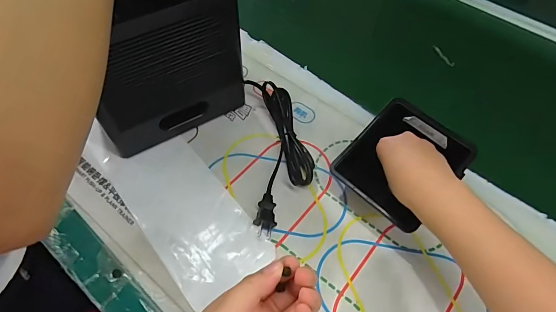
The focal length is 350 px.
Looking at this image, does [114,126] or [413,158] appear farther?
[114,126]

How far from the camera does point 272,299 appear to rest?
0.890 feet

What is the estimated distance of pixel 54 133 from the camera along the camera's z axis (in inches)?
7.30

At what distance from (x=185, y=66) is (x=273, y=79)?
18.6cm

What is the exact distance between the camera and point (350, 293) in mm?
385

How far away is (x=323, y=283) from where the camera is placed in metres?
0.390

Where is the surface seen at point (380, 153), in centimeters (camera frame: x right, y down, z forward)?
(11.6, -0.3, 39.3)

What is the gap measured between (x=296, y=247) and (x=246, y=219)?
70 millimetres

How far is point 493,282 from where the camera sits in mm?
275

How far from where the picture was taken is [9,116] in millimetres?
171

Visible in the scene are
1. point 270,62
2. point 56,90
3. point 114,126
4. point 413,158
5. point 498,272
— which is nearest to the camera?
point 56,90

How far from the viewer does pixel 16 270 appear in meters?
0.505

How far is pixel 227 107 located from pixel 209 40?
0.127 m

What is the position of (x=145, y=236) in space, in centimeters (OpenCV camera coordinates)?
(-15.6, 9.5, 41.2)

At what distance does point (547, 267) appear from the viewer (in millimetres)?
256

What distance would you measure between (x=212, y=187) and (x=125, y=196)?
0.108 m

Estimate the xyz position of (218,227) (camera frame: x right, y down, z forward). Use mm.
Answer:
(-72, 86, 421)

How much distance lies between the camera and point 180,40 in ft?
1.256

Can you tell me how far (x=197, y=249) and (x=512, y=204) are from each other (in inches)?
15.92

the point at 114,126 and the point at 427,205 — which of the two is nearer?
the point at 427,205

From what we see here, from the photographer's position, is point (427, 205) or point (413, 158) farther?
point (413, 158)

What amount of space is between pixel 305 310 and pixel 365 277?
19.0cm

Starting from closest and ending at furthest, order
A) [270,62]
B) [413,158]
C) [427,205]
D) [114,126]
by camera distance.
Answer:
[427,205] < [413,158] < [114,126] < [270,62]
